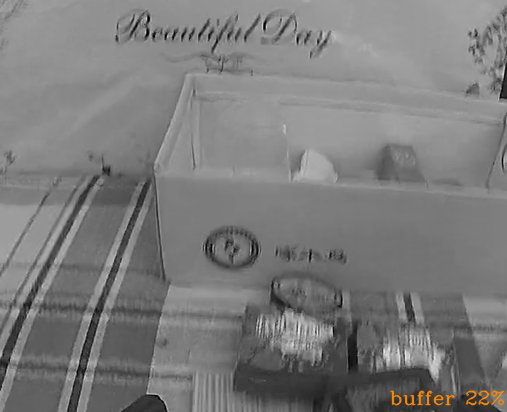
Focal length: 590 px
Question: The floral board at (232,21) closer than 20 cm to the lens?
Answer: nope

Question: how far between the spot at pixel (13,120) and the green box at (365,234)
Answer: about 33.0 cm

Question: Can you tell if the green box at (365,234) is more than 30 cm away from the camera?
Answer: yep

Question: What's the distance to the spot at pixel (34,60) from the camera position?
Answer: about 45.9 cm

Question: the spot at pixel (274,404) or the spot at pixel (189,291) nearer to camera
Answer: the spot at pixel (274,404)

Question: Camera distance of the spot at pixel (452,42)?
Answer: about 44.9 cm

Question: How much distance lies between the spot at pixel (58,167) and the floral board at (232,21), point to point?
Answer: about 20.7 cm

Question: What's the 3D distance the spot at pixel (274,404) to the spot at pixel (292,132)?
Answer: about 25.2 cm

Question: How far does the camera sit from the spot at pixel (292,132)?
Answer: about 48.7 cm

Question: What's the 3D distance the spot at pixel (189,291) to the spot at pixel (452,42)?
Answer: about 28.9 cm

